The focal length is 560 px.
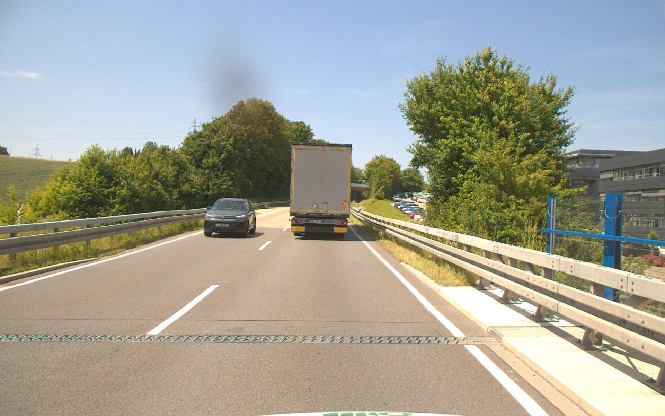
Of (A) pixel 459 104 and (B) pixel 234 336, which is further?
(A) pixel 459 104

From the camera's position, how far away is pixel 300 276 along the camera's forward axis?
1161 centimetres

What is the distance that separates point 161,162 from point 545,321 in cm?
6104

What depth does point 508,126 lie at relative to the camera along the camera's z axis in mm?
25005

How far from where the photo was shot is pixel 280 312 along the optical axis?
308 inches

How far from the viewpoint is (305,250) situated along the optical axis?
18.1m

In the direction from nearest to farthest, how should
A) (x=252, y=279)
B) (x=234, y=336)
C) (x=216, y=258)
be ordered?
(x=234, y=336) < (x=252, y=279) < (x=216, y=258)

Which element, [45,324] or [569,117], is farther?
[569,117]

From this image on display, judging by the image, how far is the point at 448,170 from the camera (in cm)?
2775

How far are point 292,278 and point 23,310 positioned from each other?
16.1 feet

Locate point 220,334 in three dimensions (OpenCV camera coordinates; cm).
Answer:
(-134, 141, 642)

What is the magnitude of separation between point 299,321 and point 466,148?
62.2 ft

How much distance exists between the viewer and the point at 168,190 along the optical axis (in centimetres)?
5896

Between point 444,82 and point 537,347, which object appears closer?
point 537,347

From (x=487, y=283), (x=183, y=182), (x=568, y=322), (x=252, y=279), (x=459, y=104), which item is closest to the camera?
(x=568, y=322)

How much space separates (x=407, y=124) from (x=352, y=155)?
10.8 meters

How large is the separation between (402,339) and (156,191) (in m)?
51.5

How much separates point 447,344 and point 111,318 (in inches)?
170

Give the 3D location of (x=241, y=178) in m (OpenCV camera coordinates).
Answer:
(-13.58, -3.60, 79.21)

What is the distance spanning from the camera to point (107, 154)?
4915 centimetres

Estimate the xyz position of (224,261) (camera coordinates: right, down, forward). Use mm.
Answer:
(-2906, 1400, 14328)

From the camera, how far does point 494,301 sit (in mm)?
8406

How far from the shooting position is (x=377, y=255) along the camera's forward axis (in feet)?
54.6
